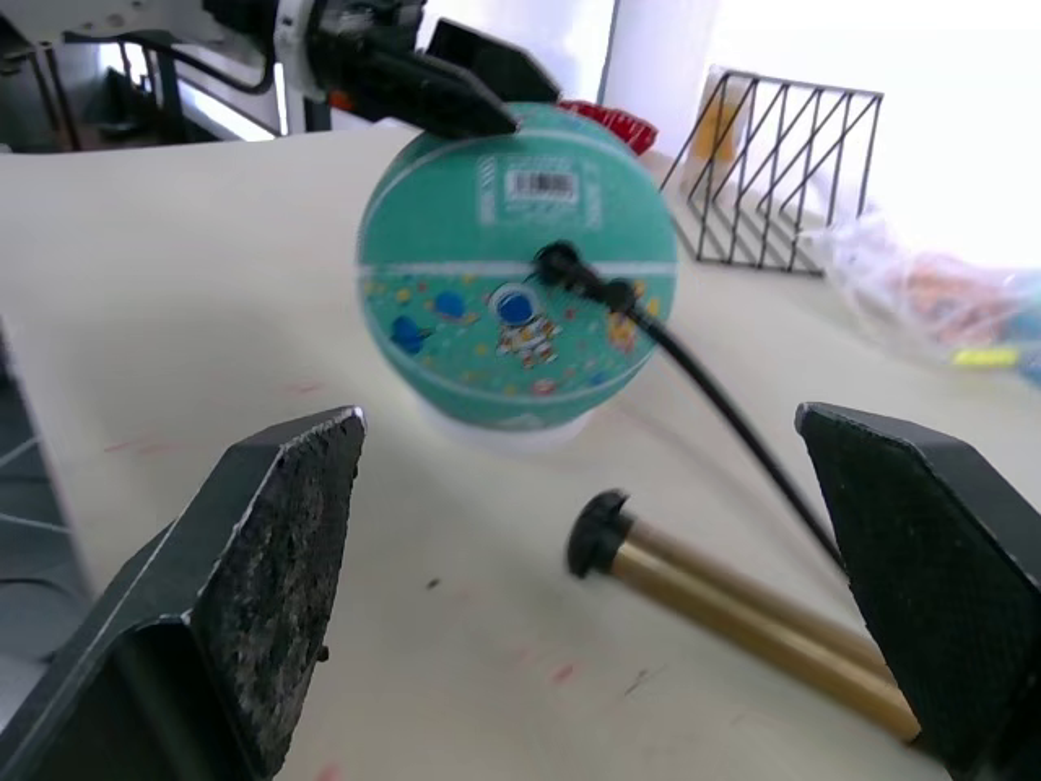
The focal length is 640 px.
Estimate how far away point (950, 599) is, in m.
0.07
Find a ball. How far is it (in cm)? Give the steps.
Location: (505, 350)
Opposite edges: (368, 322), (669, 220)
Size in pixels = √((669 − 368)² + (322 − 220)²) = 318 px
Real size ≈ 15.0 cm
Distance = focal length × real size ÷ size in pixels = 640 × 15.0 ÷ 318 = 30.2 cm
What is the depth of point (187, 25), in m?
0.29
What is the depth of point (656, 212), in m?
0.30
